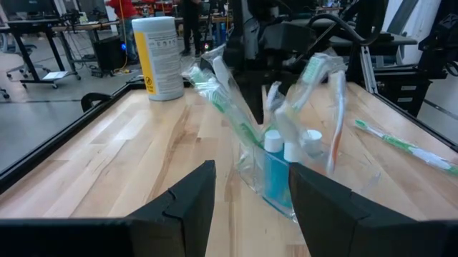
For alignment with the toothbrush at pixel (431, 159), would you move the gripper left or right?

right

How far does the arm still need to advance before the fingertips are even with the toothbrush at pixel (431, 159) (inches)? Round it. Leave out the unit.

9

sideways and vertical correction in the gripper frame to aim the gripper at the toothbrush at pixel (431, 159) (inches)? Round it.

12 to the right; 4 down

